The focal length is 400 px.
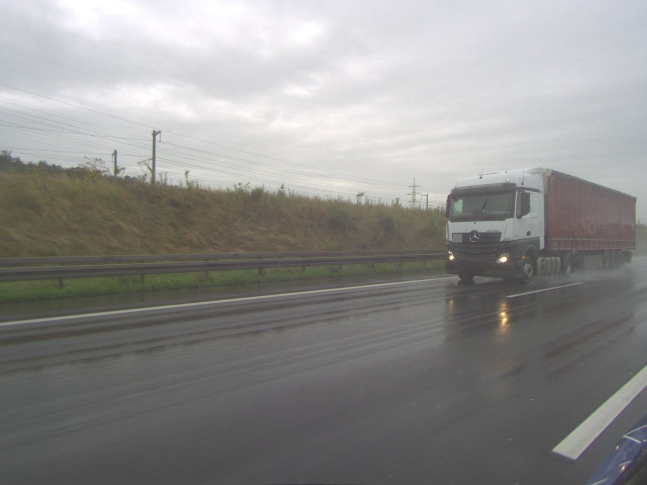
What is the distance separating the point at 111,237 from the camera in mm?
14707

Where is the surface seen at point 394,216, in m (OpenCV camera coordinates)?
(5.20, -1.88, 29.68)

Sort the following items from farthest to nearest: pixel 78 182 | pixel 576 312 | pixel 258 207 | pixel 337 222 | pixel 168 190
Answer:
pixel 337 222
pixel 258 207
pixel 168 190
pixel 78 182
pixel 576 312

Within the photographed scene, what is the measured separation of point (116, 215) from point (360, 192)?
17.5 meters

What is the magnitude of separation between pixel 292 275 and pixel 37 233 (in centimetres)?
862

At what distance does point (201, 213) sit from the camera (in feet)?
62.6

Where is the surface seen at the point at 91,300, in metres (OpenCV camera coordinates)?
(-5.89, 1.41, 10.05)

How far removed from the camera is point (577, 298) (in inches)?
408

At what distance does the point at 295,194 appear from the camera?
26.3 metres

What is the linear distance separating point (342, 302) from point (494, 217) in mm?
6933

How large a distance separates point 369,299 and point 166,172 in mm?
15518

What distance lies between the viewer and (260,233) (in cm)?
1945

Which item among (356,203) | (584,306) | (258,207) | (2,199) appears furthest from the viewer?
(356,203)

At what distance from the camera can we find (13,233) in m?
12.5

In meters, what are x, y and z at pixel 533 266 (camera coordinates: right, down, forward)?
(7.01, 0.78, 13.60)

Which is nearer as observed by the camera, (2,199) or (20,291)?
(20,291)

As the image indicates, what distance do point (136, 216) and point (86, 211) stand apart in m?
1.85

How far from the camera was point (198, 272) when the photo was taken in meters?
12.6

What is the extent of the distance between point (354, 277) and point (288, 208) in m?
7.97

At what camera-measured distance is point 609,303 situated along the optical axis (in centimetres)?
940

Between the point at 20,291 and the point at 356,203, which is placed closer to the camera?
the point at 20,291

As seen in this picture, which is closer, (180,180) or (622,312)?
(622,312)

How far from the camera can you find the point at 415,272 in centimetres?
1903
